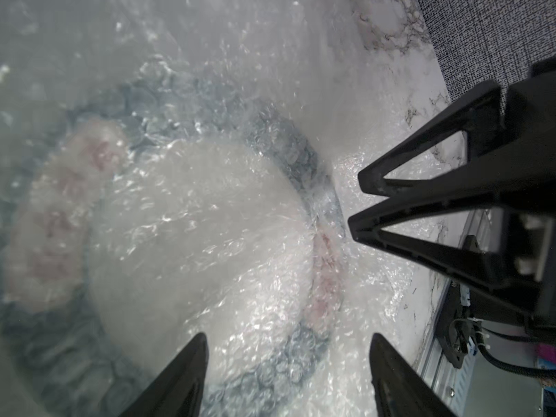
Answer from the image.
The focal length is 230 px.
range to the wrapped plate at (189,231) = 5.2 inches.
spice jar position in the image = No spice jar visible.
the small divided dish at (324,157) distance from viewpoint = Can't see any small divided dish.
